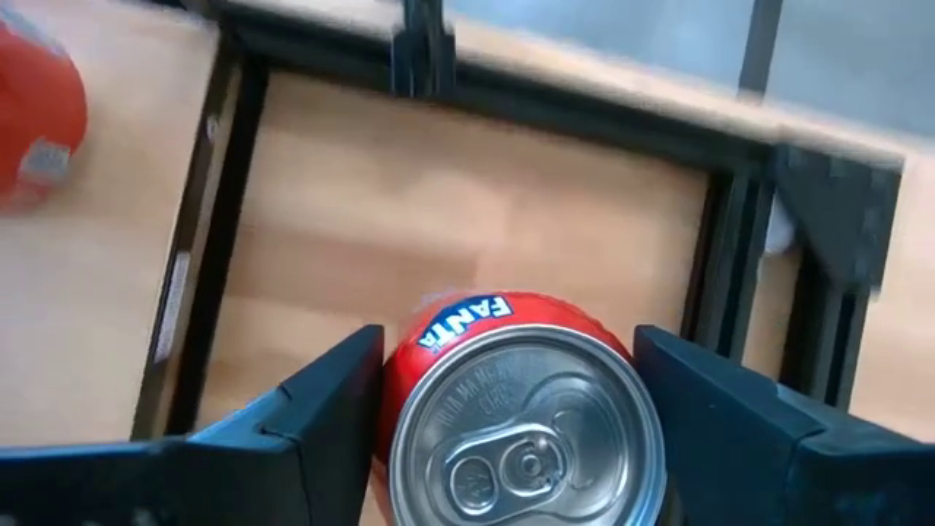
Prompt: In standard pixel coordinates, does the black frame rail at 836,190 have a smaller x-coordinate than the red cola can at 520,431?
Response: No.

Prompt: Project the centers of the red cola can at 520,431 and the black frame rail at 836,190 onto the image's horizontal axis. Which end of the resulting interval, right or left, comes from the black frame rail at 836,190?
Response: Right.

Prompt: Suppose a radar at the camera lens pinged once. Would the echo off the red cola can at 520,431 arrive before the echo off the black frame rail at 836,190?
Response: Yes.

